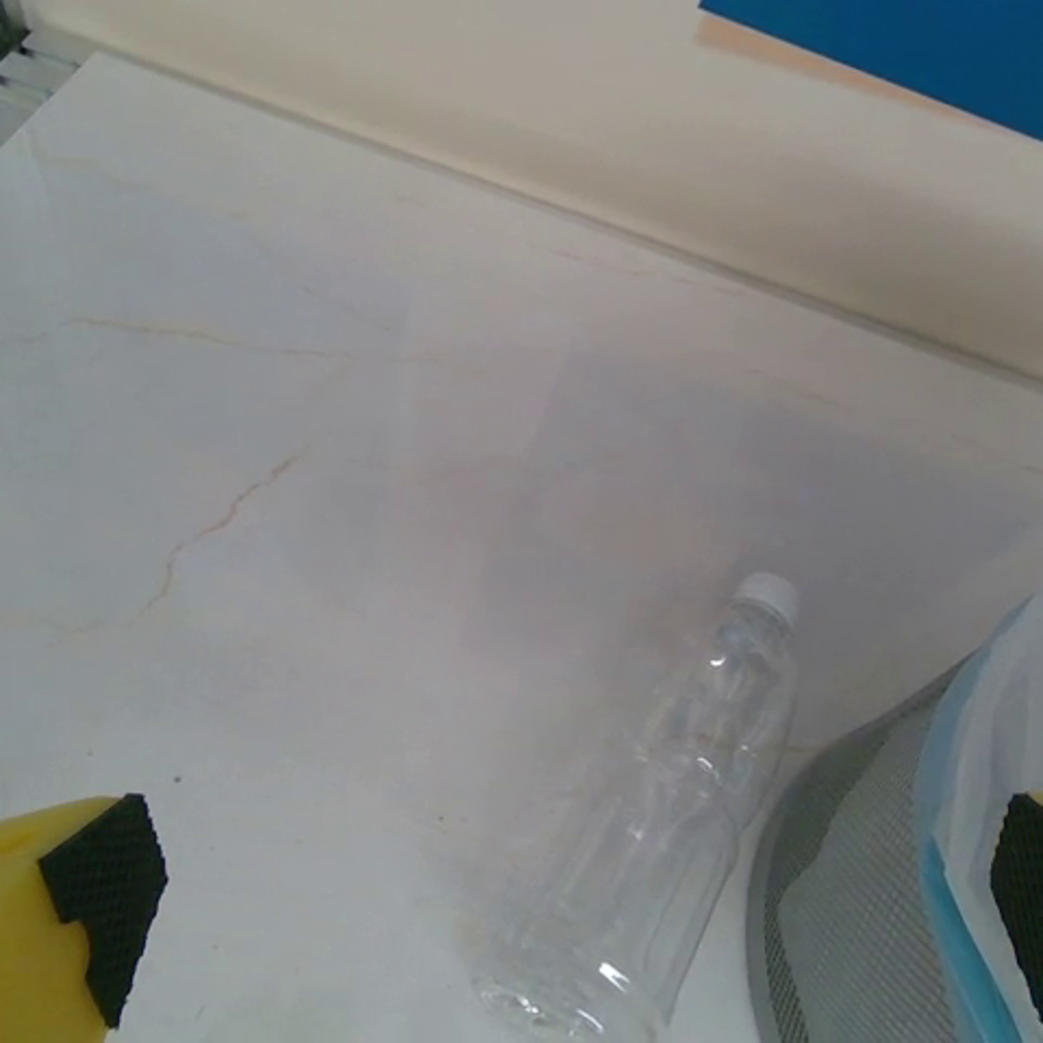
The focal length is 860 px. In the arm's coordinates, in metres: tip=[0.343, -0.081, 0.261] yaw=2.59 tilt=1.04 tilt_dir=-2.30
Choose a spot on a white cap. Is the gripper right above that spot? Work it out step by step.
White cap: at (765, 587)
Spot straight below the gripper: (377, 987)
Gap right in the picture ≈ 0.150 m
Gap up in the picture ≈ 0.156 m
Picture right, in the arm's axes = (cos(yaw), sin(yaw)) = (cos(2.59), sin(2.59)) = (-0.852, 0.524)
Picture up, in the arm's axes = (-sin(yaw), cos(yaw)) = (-0.524, -0.852)
Move = gap right * picture right + gap up * picture up = 0.150 * (-0.852, 0.524) + 0.156 * (-0.524, -0.852) = (-0.210, -0.054) m
New position = tip + move = (0.343, -0.081) + (-0.210, -0.054) = (0.133, -0.135) m
Distance to move = sqrt((-0.210)^2 + (-0.054)^2) = 0.217 m
Lined up (within 0.02 m)? 0.217 >= 0.02, so no
